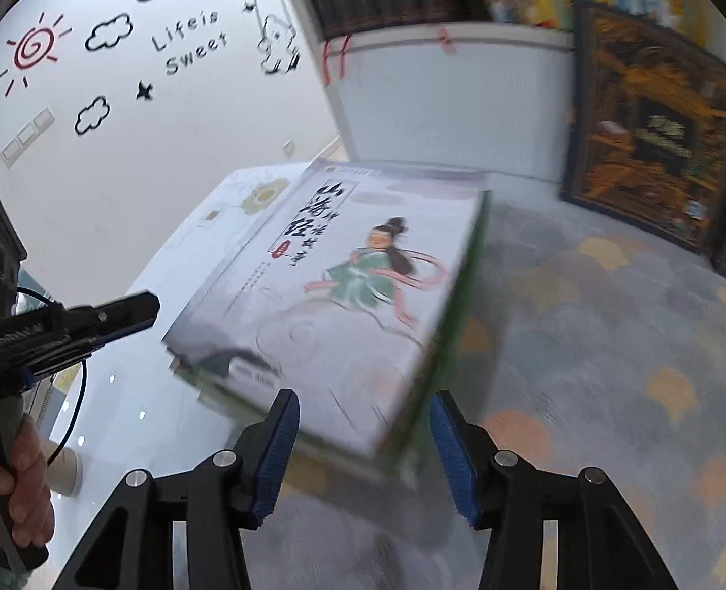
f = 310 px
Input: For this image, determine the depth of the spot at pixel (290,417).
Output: 9.9 centimetres.
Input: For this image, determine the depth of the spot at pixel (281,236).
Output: 22.5 centimetres.
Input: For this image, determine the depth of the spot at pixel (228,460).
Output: 6.8 centimetres.
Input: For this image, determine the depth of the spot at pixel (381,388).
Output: 14.1 centimetres.
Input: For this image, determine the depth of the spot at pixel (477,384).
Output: 19.1 centimetres.
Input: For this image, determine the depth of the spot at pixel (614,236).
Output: 24.0 centimetres.
